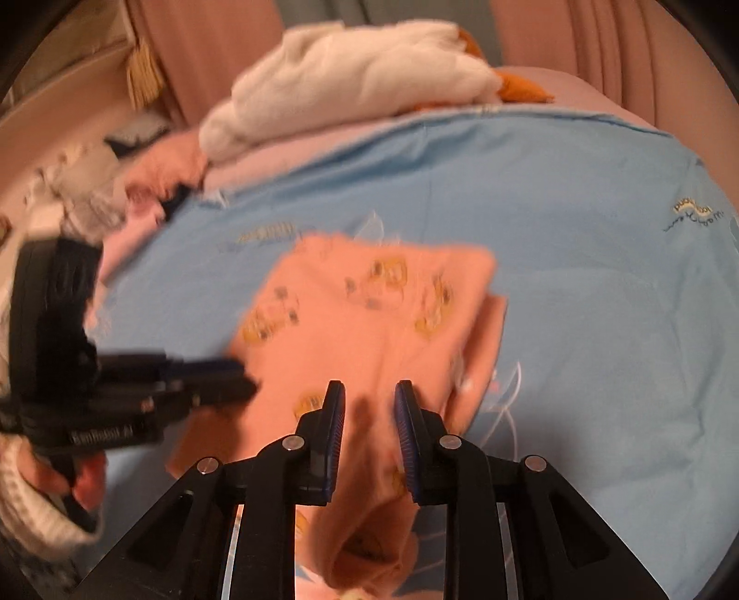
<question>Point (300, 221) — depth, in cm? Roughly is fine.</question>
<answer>~36 cm</answer>
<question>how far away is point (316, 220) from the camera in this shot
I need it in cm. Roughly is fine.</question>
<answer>~35 cm</answer>
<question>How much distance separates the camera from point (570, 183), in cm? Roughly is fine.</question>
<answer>~25 cm</answer>
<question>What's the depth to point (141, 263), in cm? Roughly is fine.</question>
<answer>~48 cm</answer>
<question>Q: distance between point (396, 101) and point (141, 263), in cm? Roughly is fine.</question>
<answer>~61 cm</answer>
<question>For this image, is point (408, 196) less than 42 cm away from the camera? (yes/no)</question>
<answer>Yes</answer>
